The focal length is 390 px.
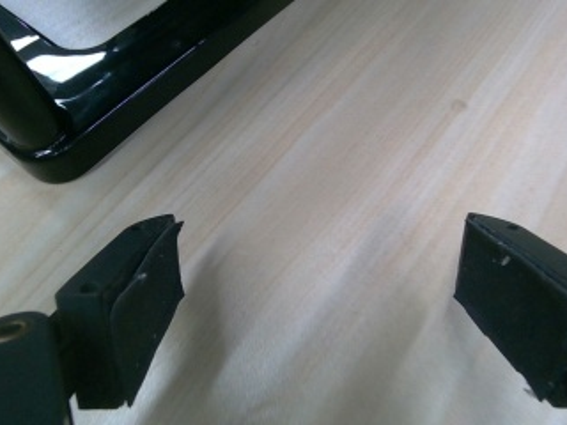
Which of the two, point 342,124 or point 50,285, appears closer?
point 50,285

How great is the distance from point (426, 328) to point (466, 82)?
0.100m

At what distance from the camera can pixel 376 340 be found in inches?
4.28

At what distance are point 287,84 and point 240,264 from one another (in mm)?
75

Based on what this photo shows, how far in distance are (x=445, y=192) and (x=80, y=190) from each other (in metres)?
0.122

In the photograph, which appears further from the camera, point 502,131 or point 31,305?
point 502,131

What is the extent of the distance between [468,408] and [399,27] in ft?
0.480

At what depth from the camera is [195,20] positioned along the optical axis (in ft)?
0.476

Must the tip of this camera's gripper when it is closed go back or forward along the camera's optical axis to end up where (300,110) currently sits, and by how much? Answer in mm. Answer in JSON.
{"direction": "forward", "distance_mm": 30}

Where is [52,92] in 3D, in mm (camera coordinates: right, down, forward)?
(-77, -40, 127)

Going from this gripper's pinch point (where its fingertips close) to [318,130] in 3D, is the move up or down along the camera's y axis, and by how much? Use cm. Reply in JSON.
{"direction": "up", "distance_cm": 3.8}

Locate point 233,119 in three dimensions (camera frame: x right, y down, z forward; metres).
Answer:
(-0.019, -0.034, 0.141)

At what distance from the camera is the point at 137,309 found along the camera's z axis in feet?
0.224

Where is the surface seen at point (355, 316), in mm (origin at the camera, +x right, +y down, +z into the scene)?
(21, 30, 112)

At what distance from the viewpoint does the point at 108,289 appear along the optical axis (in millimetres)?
60

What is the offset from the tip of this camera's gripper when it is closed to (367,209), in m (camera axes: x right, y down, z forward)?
(0.018, -0.008, 0.013)

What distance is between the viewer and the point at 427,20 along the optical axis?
167 millimetres

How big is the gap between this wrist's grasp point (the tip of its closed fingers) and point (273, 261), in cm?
1.5

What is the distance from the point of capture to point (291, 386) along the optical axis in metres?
0.103

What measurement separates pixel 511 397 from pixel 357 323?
45 mm

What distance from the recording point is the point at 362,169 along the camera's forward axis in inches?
5.26

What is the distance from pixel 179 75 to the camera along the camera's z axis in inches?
5.52

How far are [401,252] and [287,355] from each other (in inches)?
1.85

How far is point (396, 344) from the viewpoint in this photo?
0.108 metres
